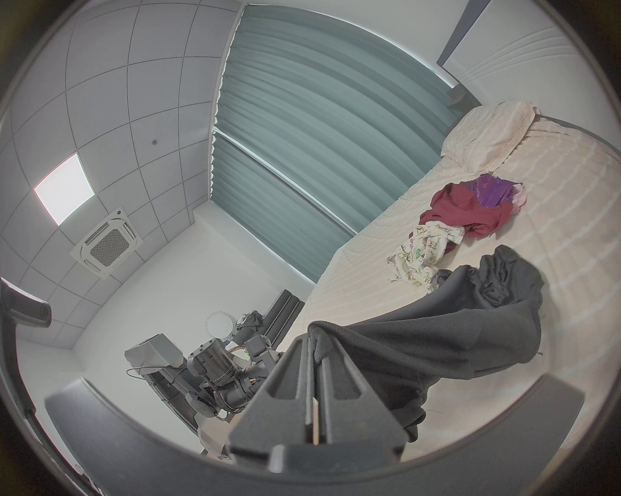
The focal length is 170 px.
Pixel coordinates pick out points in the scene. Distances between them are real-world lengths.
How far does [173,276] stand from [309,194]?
2.817 metres

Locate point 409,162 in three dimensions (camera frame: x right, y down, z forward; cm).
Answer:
(92.4, -79.2, 129.9)

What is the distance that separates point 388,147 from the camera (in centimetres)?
130.7

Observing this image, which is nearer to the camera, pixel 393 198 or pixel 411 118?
pixel 411 118

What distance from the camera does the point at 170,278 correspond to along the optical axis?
2.504 metres

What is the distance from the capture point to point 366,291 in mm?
794

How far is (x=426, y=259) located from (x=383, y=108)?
143.3 cm

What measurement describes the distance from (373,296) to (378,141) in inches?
54.60

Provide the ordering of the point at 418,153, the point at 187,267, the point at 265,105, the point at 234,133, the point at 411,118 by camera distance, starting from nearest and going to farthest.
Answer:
the point at 411,118 → the point at 418,153 → the point at 265,105 → the point at 234,133 → the point at 187,267

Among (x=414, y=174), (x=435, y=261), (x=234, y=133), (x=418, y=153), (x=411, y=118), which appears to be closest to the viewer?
(x=435, y=261)

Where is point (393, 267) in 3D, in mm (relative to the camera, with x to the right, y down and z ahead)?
(354, 81, 662)

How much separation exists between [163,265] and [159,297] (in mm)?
600

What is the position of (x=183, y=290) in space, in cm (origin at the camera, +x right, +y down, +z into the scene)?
(-226.9, 76.1, 252.2)

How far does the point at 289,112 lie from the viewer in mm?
1461

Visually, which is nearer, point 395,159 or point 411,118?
point 411,118

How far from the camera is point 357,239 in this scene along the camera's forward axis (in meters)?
1.591

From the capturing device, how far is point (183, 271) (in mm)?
2661

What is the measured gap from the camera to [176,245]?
9.145 feet

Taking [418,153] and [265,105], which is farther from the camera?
[265,105]

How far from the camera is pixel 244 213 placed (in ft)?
9.672

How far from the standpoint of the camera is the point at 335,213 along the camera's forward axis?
2.069 meters

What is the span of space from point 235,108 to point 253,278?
2.796 meters

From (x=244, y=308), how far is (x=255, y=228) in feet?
4.898
